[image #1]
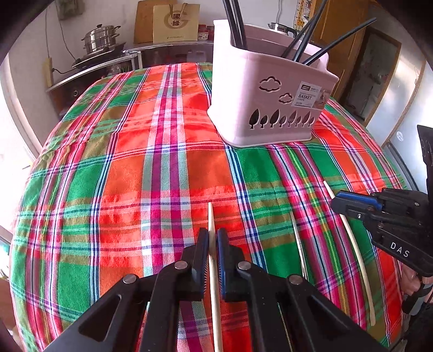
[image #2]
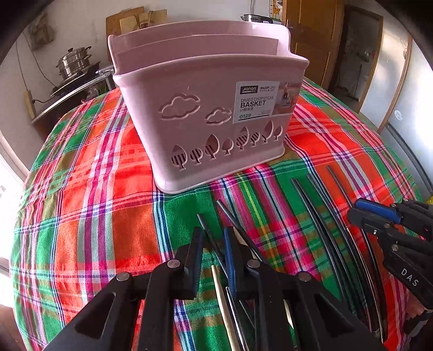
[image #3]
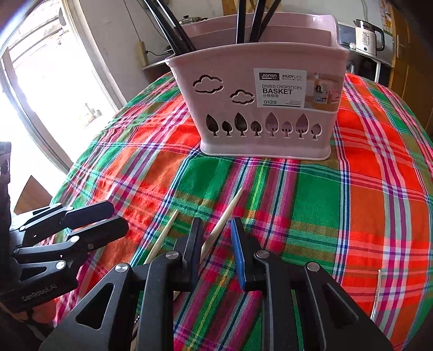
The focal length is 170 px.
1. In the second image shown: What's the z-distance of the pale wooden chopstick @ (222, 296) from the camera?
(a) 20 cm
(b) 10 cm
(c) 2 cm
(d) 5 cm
(b) 10 cm
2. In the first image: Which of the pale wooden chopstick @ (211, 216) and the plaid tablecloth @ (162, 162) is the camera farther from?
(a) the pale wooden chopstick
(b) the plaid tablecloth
(b) the plaid tablecloth
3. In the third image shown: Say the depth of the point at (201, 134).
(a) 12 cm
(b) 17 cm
(b) 17 cm
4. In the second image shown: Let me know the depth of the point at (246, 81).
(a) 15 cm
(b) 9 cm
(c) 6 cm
(b) 9 cm
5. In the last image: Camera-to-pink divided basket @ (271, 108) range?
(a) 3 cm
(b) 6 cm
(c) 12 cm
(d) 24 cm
(c) 12 cm
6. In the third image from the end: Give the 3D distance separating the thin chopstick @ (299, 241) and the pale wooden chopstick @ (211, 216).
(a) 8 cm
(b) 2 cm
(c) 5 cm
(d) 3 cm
(a) 8 cm
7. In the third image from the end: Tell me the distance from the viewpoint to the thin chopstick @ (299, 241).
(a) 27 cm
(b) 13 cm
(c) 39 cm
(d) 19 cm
(b) 13 cm
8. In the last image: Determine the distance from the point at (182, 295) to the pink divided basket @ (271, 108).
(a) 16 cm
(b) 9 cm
(a) 16 cm
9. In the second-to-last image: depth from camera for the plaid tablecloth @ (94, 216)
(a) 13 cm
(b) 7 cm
(a) 13 cm
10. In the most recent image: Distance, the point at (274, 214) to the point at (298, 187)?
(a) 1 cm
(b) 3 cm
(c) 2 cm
(b) 3 cm
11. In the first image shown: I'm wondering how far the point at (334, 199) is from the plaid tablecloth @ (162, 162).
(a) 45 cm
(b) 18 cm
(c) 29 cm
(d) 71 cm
(b) 18 cm
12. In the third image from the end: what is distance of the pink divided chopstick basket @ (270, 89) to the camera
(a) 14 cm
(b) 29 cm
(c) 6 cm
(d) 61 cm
(a) 14 cm
